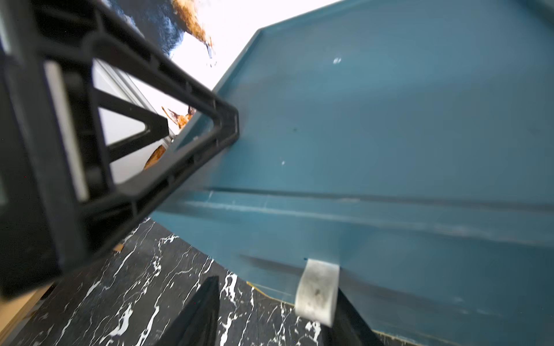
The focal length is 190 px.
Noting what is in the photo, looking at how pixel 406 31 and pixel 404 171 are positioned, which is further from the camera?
pixel 406 31

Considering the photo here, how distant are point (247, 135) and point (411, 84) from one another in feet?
0.27

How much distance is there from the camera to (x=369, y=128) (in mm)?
83

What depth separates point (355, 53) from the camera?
0.12 metres

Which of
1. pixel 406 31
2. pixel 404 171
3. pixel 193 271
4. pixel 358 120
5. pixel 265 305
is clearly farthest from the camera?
pixel 193 271

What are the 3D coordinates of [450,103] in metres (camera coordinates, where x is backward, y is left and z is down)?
(-0.075, -0.071, -0.026)

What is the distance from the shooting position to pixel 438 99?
0.256 feet

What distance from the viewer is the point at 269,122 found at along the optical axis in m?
0.11

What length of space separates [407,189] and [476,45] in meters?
0.08

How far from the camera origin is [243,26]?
350 millimetres

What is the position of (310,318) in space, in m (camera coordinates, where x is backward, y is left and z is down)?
(-0.070, -0.015, 0.048)

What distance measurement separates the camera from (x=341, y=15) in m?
0.16

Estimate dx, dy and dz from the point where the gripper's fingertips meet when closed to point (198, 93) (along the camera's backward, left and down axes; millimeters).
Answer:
(-1, 36, -89)

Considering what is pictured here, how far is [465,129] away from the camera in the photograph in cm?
6.7

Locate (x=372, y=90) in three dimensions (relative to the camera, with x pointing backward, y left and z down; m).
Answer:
(-0.095, -0.051, -0.039)

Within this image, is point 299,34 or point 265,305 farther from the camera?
point 265,305

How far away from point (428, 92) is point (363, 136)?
0.107 feet

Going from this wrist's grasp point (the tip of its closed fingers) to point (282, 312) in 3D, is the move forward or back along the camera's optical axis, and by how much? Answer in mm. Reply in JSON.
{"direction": "forward", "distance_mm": 148}

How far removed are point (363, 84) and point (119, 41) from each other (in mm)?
106

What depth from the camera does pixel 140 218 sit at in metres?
0.08

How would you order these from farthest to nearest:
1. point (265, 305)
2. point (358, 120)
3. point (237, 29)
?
point (237, 29), point (265, 305), point (358, 120)

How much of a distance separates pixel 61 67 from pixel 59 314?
0.52 meters

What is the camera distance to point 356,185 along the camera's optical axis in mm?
70

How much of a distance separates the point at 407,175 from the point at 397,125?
0.076 feet

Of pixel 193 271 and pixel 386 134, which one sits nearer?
pixel 386 134

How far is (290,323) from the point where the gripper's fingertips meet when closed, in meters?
0.18

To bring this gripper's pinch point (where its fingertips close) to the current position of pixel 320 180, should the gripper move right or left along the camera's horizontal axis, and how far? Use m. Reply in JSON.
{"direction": "right", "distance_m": 0.020}
